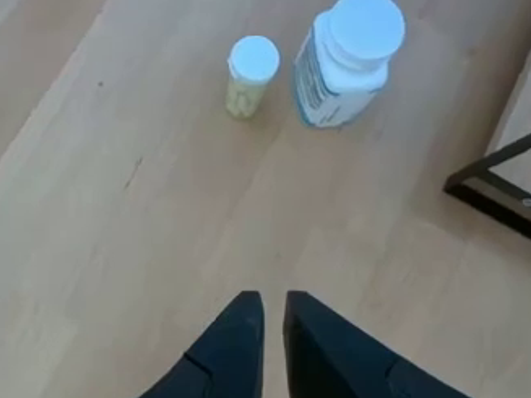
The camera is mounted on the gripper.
Give me the depth of the round white cap seen at x=254, y=60. Report lengths in centimeters.
28.2cm
How wide should I open the fingers to get around the round white cap seen at x=254, y=60, in centimeters?
2.6cm
Tell me the distance between the round white cap seen at x=254, y=60 and the chunky white bottle seen at x=354, y=39. Report lengths in centimeters.
5.3cm
